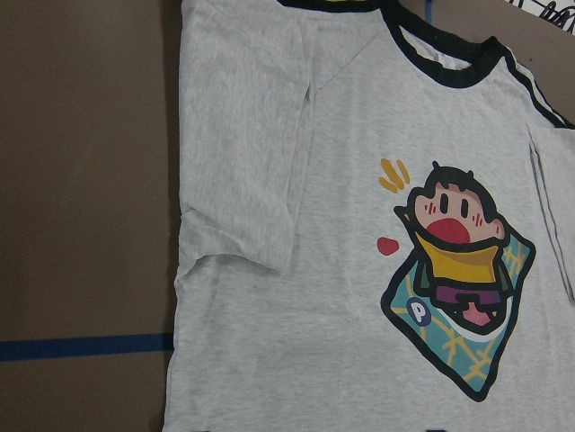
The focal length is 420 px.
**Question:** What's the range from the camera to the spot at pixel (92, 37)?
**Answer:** Looks like 0.275 metres.

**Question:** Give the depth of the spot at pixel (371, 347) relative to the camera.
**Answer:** Its depth is about 0.316 metres.

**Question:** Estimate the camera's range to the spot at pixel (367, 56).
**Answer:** It's 0.392 metres away.

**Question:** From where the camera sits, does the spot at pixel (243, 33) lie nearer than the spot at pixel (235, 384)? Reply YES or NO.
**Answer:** NO

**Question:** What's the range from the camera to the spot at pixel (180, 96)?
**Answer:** 0.295 metres, roughly.

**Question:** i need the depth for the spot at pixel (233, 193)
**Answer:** 0.290 metres.

